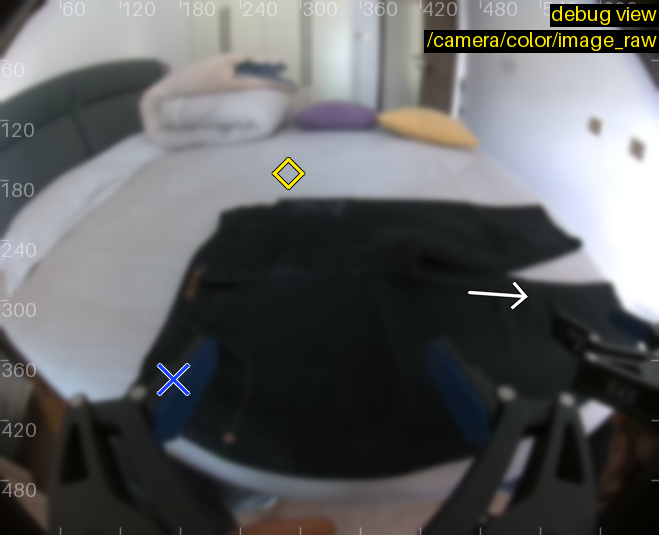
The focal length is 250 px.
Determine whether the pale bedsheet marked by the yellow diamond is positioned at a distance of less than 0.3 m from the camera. nope
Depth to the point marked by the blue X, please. roughly 0.078 m
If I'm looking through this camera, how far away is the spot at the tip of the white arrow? roughly 0.307 m
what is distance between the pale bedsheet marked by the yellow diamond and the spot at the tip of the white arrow roughly 0.601 m
